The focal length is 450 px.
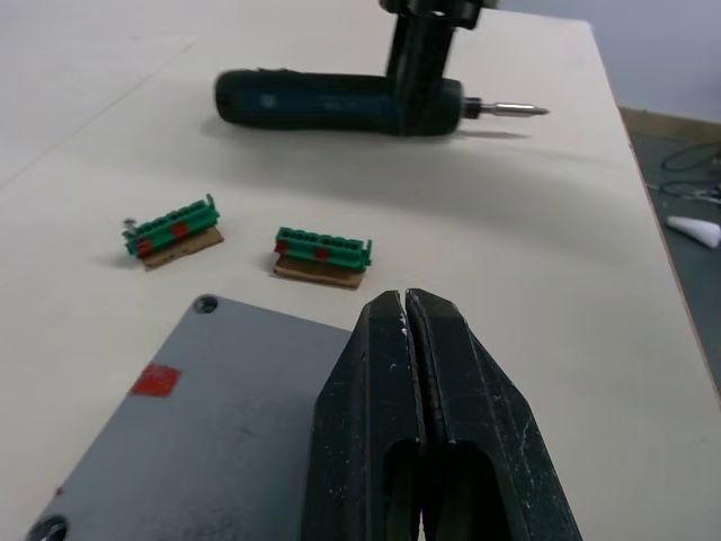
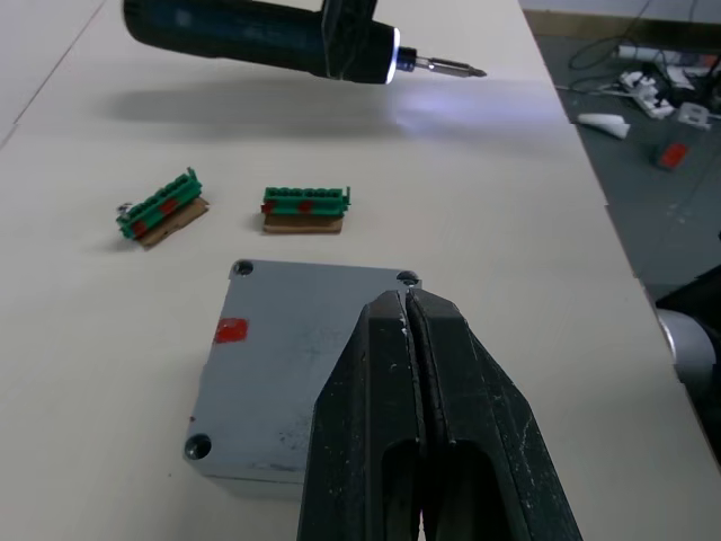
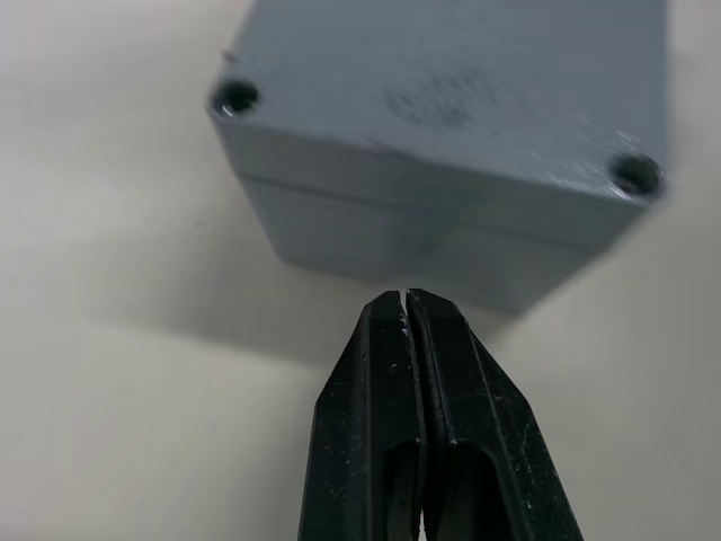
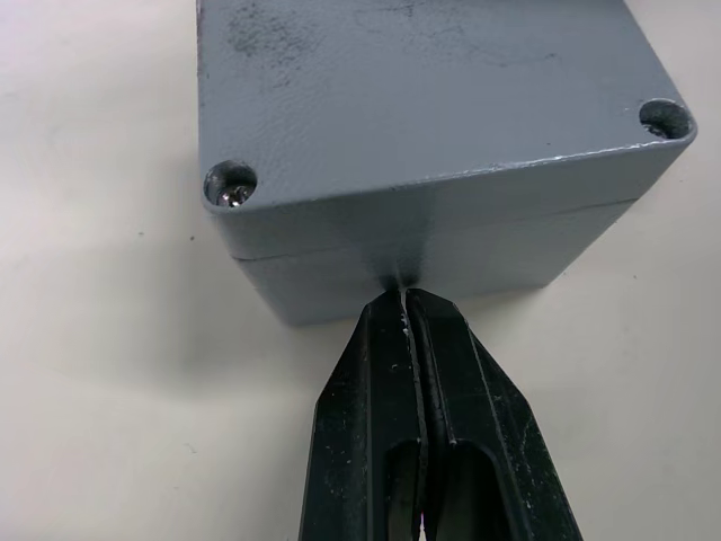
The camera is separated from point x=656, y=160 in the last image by 0.068 m.
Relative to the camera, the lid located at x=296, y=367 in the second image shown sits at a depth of 0.136 m.
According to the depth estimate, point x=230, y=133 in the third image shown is 0.076 m from the camera.
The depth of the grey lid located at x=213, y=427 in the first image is 0.110 m.
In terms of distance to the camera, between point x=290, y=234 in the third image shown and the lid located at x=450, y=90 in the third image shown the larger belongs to point x=290, y=234 in the third image shown.
